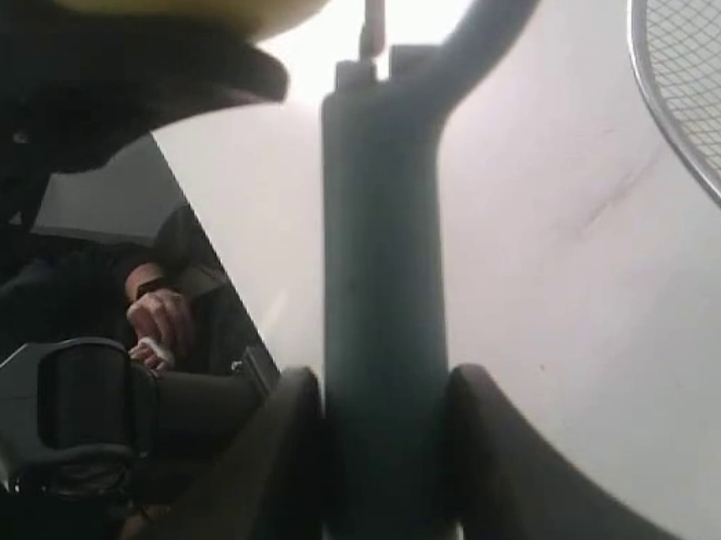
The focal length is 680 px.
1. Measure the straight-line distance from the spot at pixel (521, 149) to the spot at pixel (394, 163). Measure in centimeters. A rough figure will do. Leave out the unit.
31
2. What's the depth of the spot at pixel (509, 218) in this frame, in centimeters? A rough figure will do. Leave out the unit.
39
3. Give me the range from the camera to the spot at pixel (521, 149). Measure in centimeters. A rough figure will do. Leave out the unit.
39
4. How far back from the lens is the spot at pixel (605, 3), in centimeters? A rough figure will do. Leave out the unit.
37
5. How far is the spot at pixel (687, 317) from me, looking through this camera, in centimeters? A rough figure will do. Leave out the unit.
30
